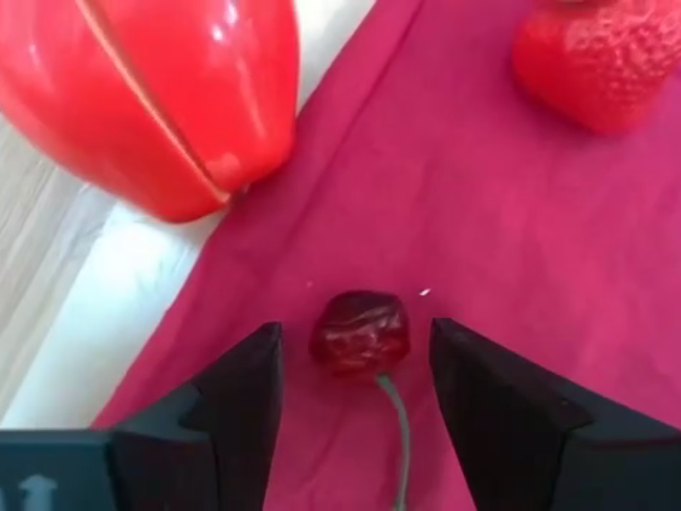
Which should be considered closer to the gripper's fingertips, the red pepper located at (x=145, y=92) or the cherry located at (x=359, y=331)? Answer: the cherry
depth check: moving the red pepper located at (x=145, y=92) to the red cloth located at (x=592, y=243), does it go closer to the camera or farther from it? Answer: farther
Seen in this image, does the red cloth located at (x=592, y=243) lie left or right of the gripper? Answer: right
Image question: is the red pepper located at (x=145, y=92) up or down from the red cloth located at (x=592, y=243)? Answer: up
